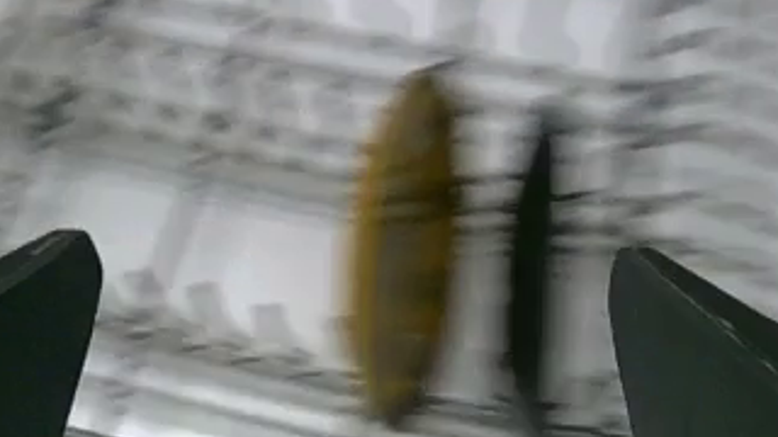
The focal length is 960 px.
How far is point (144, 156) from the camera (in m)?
0.513
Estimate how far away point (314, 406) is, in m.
0.455
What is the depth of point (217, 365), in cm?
46.3
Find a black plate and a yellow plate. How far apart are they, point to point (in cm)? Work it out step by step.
Black plate: at (531, 265), depth ≈ 45.7 cm
Yellow plate: at (399, 241), depth ≈ 35.4 cm
Offset in the image plane ≈ 6.8 cm
Depth offset = 45.7 - 35.4 = 10.3 cm
Straight-line distance = √(offset in the image plane² + depth offset²) = √(6.8² + 10.3²) = 12.3 cm
